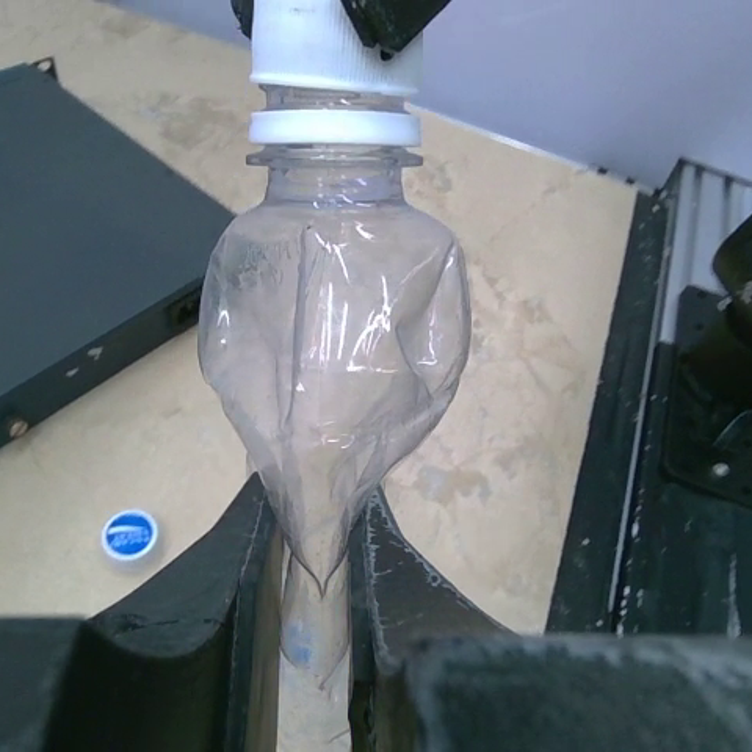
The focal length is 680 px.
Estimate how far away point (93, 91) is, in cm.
62.8
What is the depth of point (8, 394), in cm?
37.2
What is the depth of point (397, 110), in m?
0.113
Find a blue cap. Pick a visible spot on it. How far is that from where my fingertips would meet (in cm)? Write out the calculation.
Where the fingertips would meet: pixel (322, 490), depth: about 14.8 cm
Blue cap: pixel (129, 536), depth: about 36.1 cm
Ahead = object depth - fingertip depth = 36.1 - 14.8 = 21.3 cm
Right of the fingertips: about -11.4 cm
Down from the fingertips: about 6.0 cm
Straight-line distance = sqrt(ahead^2 + right^2 + down^2) = sqrt(21.3^2 + (-11.4)^2 + 6.0^2) = 24.9 cm
